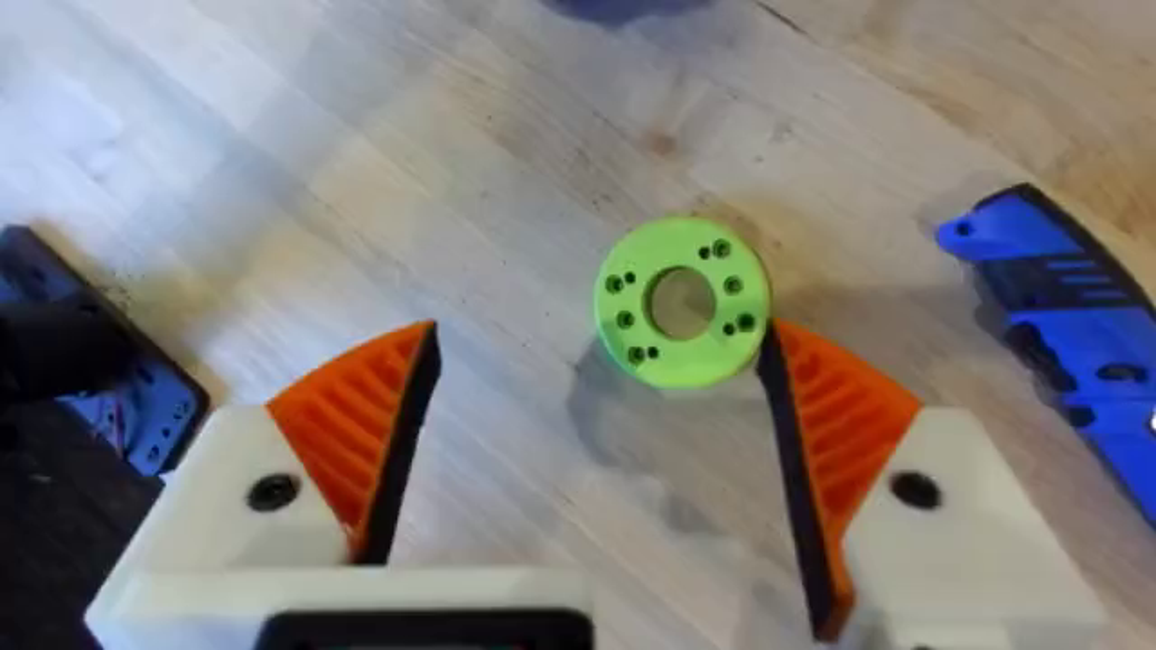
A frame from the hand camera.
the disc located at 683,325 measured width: 3.5 inches
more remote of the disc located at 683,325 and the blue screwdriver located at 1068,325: the disc
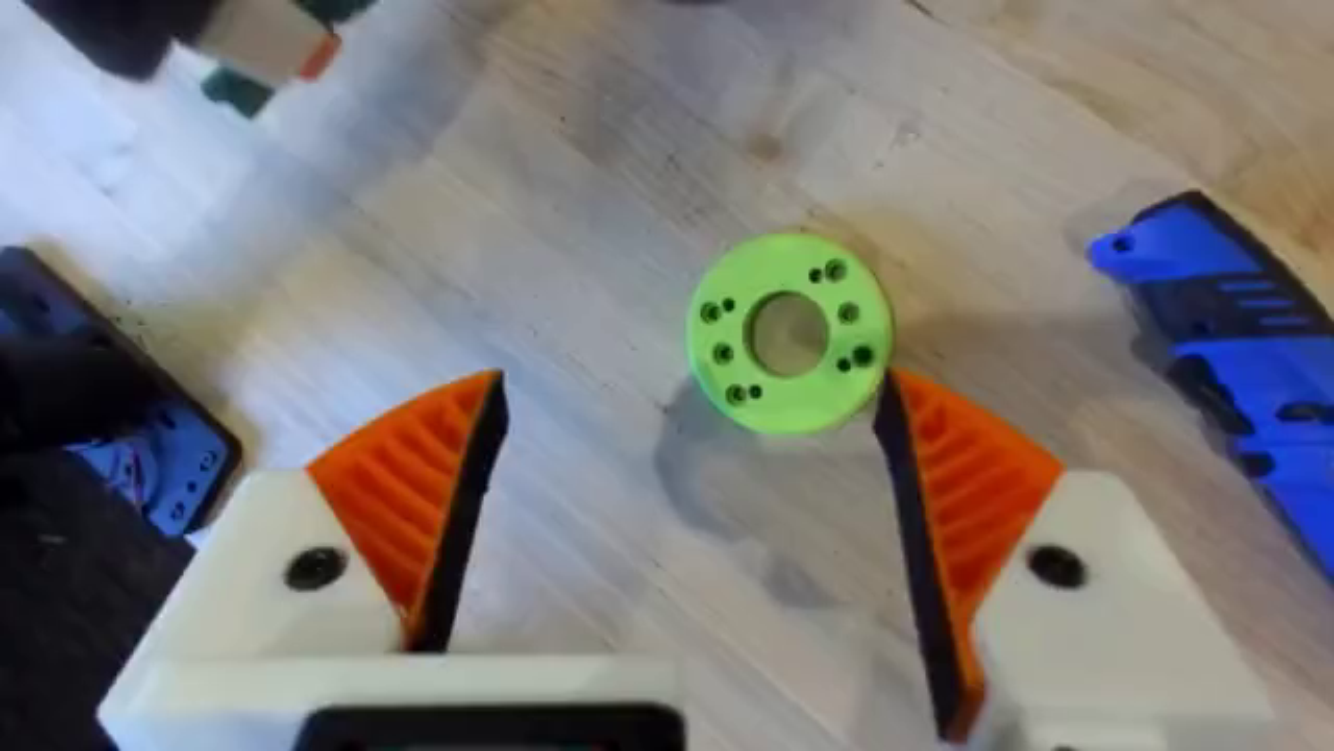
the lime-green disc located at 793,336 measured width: 3.4 inches
